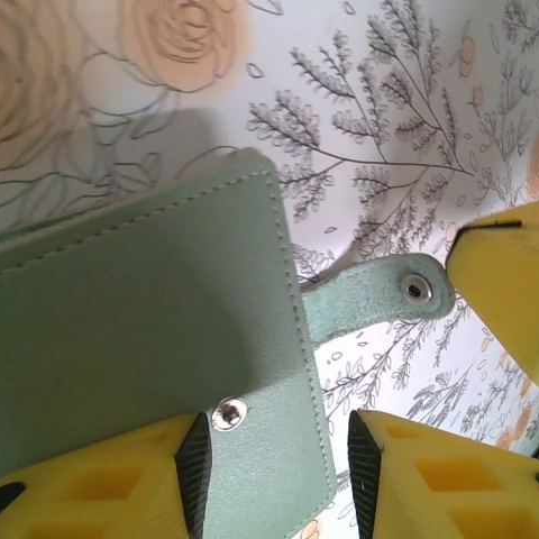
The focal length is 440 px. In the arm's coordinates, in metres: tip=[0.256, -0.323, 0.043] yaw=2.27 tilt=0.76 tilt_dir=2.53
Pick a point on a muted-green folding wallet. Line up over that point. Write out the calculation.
Muted-green folding wallet: at (65, 334)
Where the gripper would land: (255, 415)
Offset right in the image ~ -0.036 m
Offset up in the image ~ 0.029 m
Image right, in the arm's axes = (cos(yaw), sin(yaw)) = (cos(2.27), sin(2.27)) = (-0.644, 0.765)
Image up, in the arm's axes = (-sin(yaw), cos(yaw)) = (-0.765, -0.644)
Move = offset right * image right + offset up * image up = -0.036 * (-0.644, 0.765) + 0.029 * (-0.765, -0.644) = (0.001, -0.046) m
New position = tip + move = (0.256, -0.323) + (0.001, -0.046) = (0.257, -0.369) m
Distance to move = sqrt(0.001**2 + (-0.046)**2) = 0.046 m
Lined up to begin with (within 0.02 m)? 0.046 >= 0.02, so no
